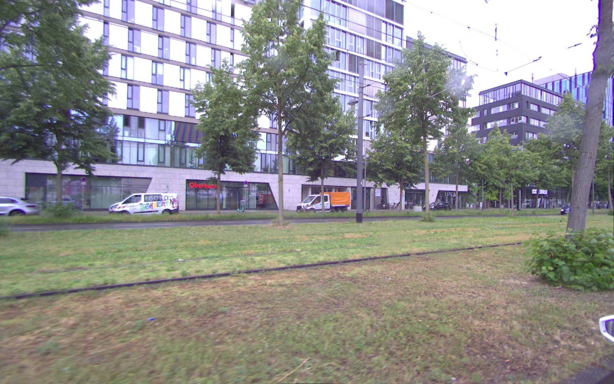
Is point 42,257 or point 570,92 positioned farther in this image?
point 42,257

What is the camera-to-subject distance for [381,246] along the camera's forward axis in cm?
854

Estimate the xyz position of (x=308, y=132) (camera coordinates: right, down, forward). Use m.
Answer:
(-0.05, -3.09, 16.47)

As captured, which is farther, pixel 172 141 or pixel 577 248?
pixel 172 141

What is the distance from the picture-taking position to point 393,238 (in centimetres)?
1006

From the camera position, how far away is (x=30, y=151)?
18592mm

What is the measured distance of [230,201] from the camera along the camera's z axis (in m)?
45.8

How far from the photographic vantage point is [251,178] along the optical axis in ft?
132

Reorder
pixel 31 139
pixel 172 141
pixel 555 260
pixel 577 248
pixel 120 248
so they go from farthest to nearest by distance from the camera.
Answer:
pixel 172 141 > pixel 31 139 > pixel 120 248 > pixel 577 248 > pixel 555 260

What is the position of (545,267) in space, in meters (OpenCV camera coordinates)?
(3.64, 1.08, 4.87)

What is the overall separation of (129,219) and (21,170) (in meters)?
17.2

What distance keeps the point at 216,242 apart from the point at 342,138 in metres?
20.0

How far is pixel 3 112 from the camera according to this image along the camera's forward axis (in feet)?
62.6

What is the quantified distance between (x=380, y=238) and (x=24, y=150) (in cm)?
2304

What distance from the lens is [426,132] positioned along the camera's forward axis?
72.8 ft

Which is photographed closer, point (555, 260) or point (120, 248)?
point (555, 260)

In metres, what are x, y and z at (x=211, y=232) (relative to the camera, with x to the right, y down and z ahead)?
(-3.53, 1.33, 11.32)

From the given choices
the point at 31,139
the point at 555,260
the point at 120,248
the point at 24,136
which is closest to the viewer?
the point at 555,260

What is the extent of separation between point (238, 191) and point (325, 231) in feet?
95.0

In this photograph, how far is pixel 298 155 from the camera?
2976 cm

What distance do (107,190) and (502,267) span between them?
36.2m

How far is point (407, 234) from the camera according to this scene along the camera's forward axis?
1143cm

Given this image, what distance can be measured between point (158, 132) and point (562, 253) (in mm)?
37468
